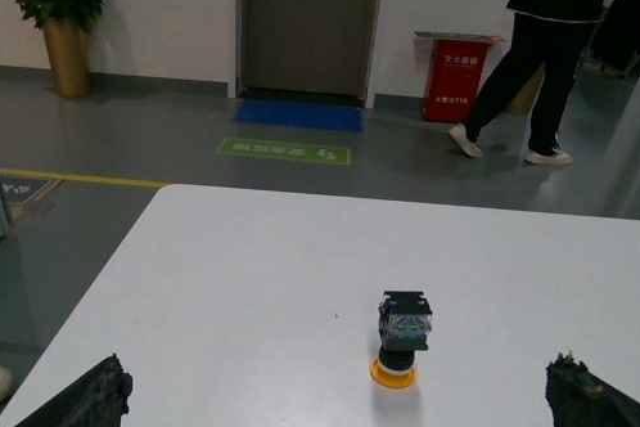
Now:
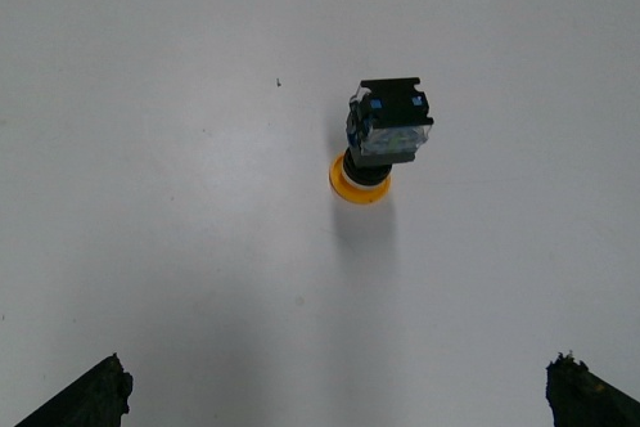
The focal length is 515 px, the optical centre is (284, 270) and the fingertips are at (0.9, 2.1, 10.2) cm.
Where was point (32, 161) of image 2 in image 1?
[168, 344]
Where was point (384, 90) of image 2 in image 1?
[399, 296]
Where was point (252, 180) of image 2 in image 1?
[314, 368]
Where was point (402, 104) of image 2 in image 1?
[411, 303]
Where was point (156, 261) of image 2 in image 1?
[239, 408]
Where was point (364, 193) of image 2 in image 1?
[396, 379]
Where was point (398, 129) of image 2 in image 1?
[409, 316]
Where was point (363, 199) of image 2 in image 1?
[396, 384]
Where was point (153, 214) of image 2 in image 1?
[241, 380]
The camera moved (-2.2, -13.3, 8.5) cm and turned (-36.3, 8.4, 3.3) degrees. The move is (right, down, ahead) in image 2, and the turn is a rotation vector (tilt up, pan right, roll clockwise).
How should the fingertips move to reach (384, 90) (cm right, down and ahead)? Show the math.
In image 1: (399, 296)
Lens distortion: small
Corrected for the turn = (399, 296) rotated by (36.3, -8.4, -3.3) degrees = (325, -72)
Shift in y = -72 - 90 = -162 px
Pixels from centre = -72 - 270 = -342 px
Depth = (focal length * move down - pixels from centre * move ahead) / shift = (515 * (-13.3) - (-342) * 8.5) / (-162) = (-6849.5 - (-2907)) / (-162) = -3942.5 / (-162) = 24.3 cm
Right of the camera = (x - centre x) * depth / focal length = (384 - 284) * 24.3 / 515 = 4.7 cm
Down from the camera = (y - centre y) * depth / focal length = (90 - 270) * 24.3 / 515 = -8.5 cm
From the fingertips = (right, down, depth) - fingertips = (4.7, -8.5, 24.3) - (0.9, 2.1, 10.2) = (3.8, -10.6, 14.1) cm
If I closed now, would that point be between the fingertips? no
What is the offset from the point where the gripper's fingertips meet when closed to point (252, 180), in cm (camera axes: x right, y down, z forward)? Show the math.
In image 1: (314, 368)
Lens distortion: small
Corrected for the turn = (314, 368) rotated by (36.3, -8.4, -3.3) degrees = (231, 24)
Shift in y = 24 - 180 = -156 px
Pixels from centre = 24 - 270 = -246 px
Depth = (focal length * move down - pixels from centre * move ahead) / shift = (515 * (-13.3) - (-246) * 8.5) / (-156) = (-6849.5 - (-2091)) / (-156) = -4758.5 / (-156) = 30.5 cm
Right of the camera = (x - centre x) * depth / focal length = (252 - 284) * 30.5 / 515 = -1.9 cm
Down from the camera = (y - centre y) * depth / focal length = (180 - 270) * 30.5 / 515 = -5.3 cm
From the fingertips = (right, down, depth) - fingertips = (-1.9, -5.3, 30.5) - (0.9, 2.1, 10.2) = (-2.8, -7.4, 20.3) cm
If I closed now, would that point be between the fingertips? no
